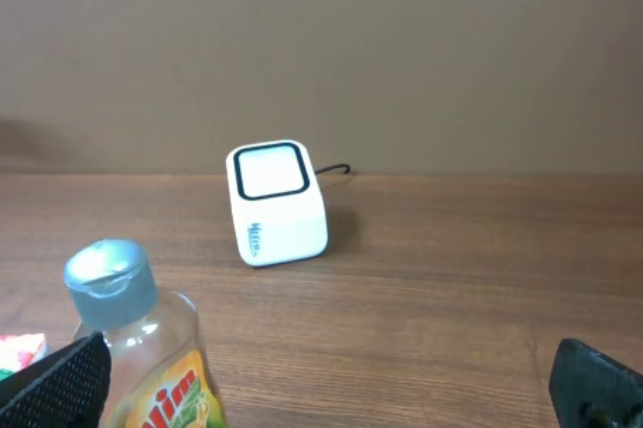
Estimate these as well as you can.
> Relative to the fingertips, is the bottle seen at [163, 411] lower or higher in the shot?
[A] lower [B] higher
A
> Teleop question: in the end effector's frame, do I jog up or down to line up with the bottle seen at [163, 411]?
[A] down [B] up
A
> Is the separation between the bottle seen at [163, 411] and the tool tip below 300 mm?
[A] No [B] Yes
B
